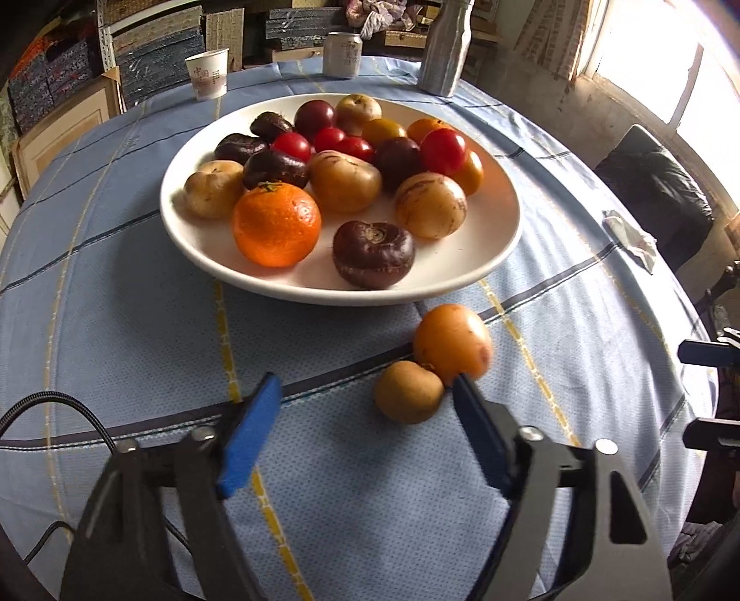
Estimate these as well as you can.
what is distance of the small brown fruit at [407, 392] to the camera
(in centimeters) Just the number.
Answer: 10.8
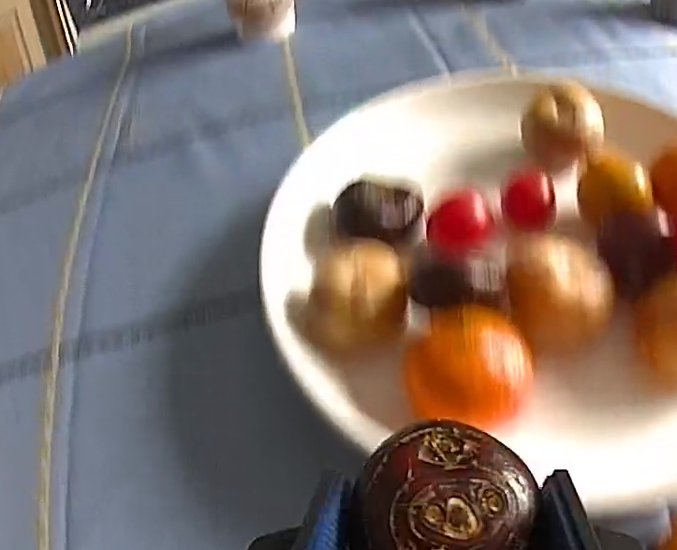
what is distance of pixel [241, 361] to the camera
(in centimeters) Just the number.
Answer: 26.0
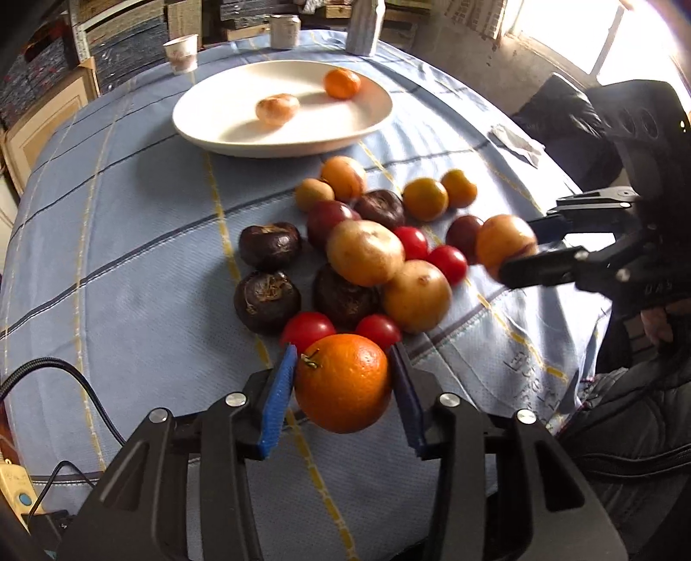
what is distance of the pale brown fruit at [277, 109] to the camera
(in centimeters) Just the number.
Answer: 21.8
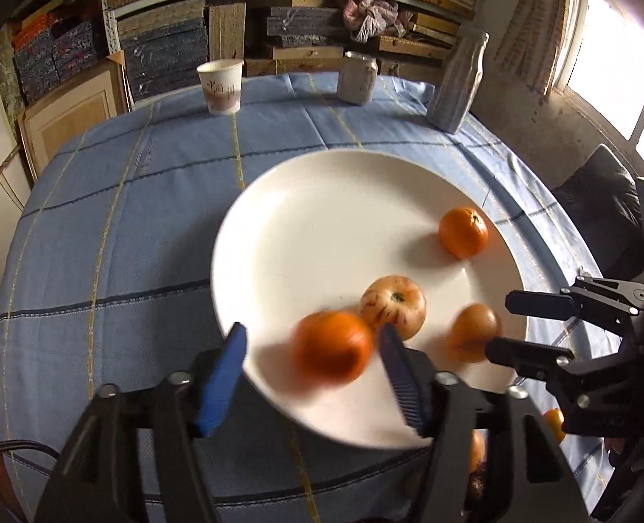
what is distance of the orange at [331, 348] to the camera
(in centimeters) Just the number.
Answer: 13.0
